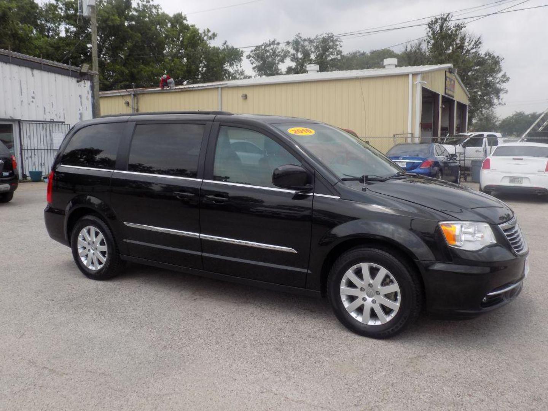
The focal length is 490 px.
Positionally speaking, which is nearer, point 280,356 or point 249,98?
point 280,356

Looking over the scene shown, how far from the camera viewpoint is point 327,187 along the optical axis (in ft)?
13.1

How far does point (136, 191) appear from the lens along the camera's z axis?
4.93m

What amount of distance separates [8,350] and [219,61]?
139ft

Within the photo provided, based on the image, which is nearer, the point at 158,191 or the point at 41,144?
the point at 158,191

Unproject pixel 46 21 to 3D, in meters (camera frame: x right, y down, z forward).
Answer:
(-18.03, -14.56, 39.00)

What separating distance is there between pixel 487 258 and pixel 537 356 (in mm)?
765

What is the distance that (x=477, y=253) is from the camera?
3.53 metres

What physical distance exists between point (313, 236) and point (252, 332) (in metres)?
0.91

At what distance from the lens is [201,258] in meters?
4.57

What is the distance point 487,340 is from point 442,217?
104cm

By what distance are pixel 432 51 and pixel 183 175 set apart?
43957mm

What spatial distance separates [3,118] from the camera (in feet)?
55.5

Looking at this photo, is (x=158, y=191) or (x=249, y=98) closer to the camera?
(x=158, y=191)

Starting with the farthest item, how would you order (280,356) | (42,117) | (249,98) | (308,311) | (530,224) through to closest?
1. (249,98)
2. (42,117)
3. (530,224)
4. (308,311)
5. (280,356)

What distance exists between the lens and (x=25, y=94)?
58.2 feet

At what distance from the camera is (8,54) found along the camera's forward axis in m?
16.9

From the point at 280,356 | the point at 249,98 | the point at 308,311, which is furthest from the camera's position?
the point at 249,98

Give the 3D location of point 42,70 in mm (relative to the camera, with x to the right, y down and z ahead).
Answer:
(-8646, -5043, 18328)

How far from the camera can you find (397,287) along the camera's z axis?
3.66m

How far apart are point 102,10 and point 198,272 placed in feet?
123

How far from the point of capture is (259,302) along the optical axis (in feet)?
15.3

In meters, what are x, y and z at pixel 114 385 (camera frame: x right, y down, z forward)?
(-1.01, 1.14, 3.12)
